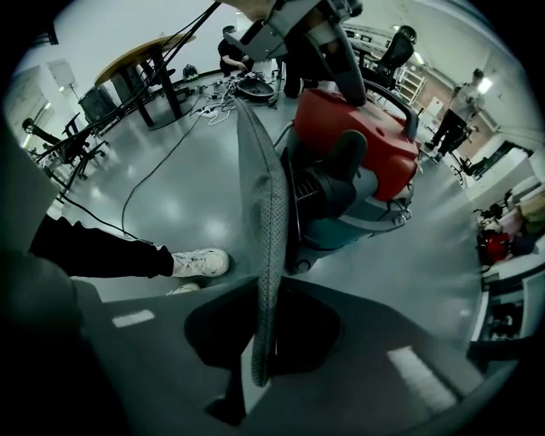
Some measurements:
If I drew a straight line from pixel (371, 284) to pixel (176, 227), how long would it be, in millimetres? 963mm
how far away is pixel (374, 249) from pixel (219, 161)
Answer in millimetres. 953mm
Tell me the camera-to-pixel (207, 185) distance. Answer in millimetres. 617mm
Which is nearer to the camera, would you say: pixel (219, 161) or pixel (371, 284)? Pixel (371, 284)
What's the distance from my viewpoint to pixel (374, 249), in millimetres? 528mm
